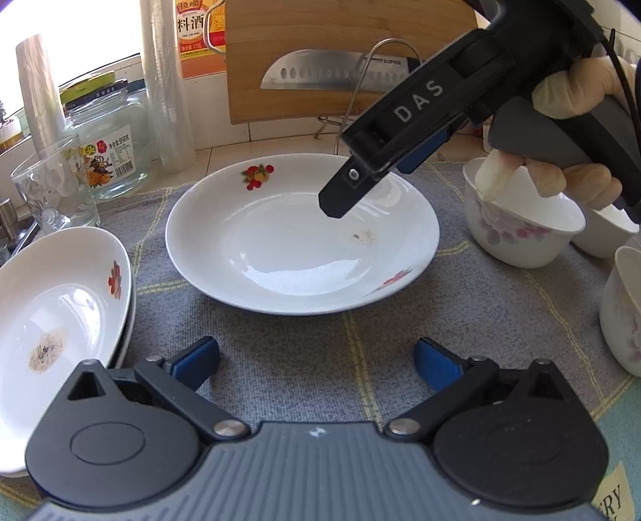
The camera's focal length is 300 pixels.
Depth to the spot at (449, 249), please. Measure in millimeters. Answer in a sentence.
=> The camera sees the spot at (449, 249) at a depth of 206 millimeters.
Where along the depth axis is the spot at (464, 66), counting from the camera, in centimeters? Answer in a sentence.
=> The camera is separated from the spot at (464, 66) by 7.6 centimeters.
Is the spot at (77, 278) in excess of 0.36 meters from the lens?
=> no
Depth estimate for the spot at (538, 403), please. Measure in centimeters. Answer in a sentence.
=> Along the camera's viewing axis, the spot at (538, 403) is 5.6 centimeters out.
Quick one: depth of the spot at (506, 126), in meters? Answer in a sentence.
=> The range from the camera to the spot at (506, 126) is 0.107 meters.
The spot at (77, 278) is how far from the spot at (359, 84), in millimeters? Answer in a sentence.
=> The distance from the spot at (359, 84) to the spot at (77, 278) is 319 millimeters.
